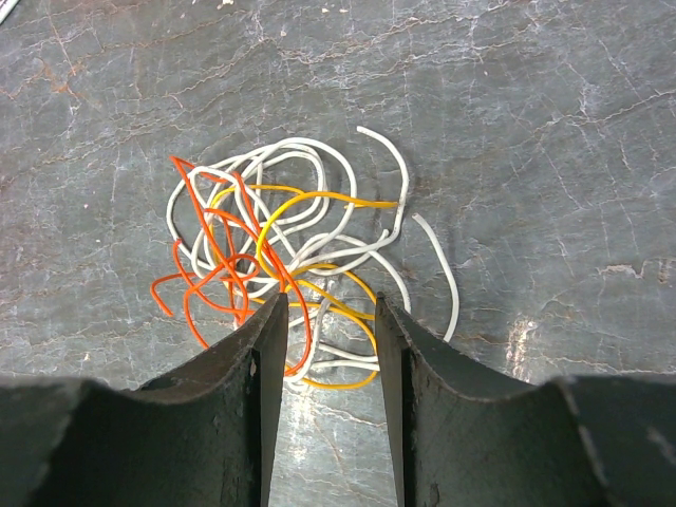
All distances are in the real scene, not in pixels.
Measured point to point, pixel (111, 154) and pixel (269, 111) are 114 mm apart.
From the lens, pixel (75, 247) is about 266 mm away.
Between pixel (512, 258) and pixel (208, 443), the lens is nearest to pixel (208, 443).
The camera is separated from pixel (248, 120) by 230 mm.
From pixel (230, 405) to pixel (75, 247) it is 253 mm.
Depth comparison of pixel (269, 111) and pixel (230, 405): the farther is pixel (269, 111).
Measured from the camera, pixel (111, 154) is 262 mm away.
